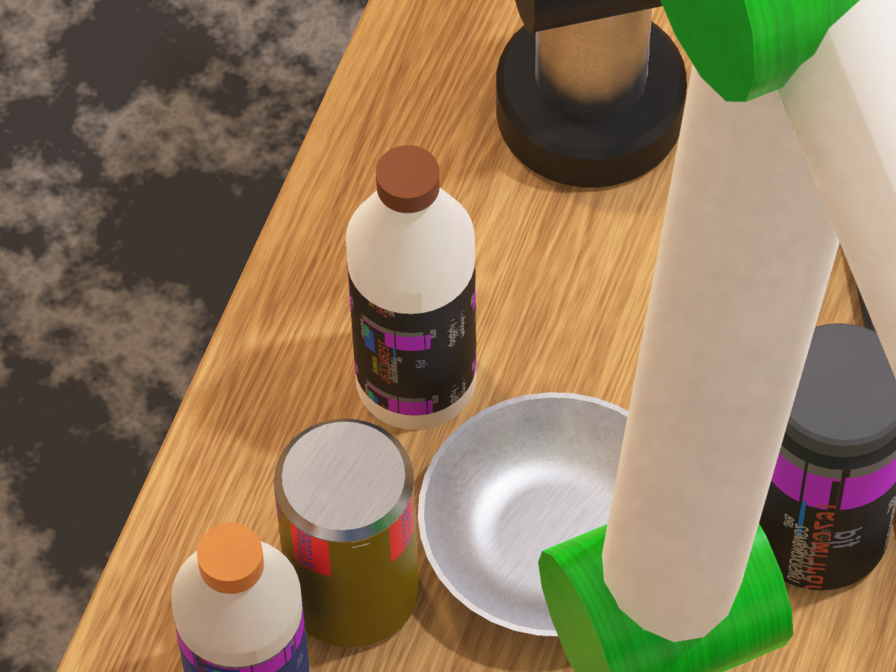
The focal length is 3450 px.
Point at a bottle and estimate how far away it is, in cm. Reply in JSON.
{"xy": [239, 606], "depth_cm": 158.5}
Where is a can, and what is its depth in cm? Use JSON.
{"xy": [349, 530], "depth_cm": 160.4}
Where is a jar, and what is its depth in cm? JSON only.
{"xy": [835, 464], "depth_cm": 160.7}
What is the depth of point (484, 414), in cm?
174.1
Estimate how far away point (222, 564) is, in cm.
157.1
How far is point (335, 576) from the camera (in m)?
1.64
